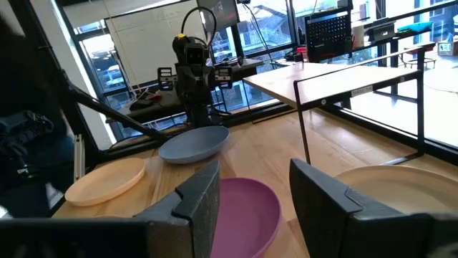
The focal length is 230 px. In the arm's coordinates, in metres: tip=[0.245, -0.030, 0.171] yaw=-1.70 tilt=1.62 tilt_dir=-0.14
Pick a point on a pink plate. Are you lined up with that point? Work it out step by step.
Pink plate: pixel (250, 210)
Spot straight below the gripper: below the image
Error right in the image ≈ -0.023 m
Error up in the image ≈ 0.208 m
Image right, in the arm's axes = (cos(yaw), sin(yaw)) = (cos(-1.70), sin(-1.70)) = (-0.129, -0.992)
Image up, in the arm's axes = (-sin(yaw), cos(yaw)) = (0.992, -0.129)
Move = error right * image right + error up * image up = -0.023 * (-0.129, -0.992) + 0.208 * (0.992, -0.129) = (0.209, -0.004) m
Target = tip + move = (0.245, -0.030) + (0.209, -0.004) = (0.454, -0.034) m
Length of the move = sqrt(0.209^2 + (-0.004)^2) = 0.209 m
Lined up (within 0.02 m)? 0.209 >= 0.02, so no
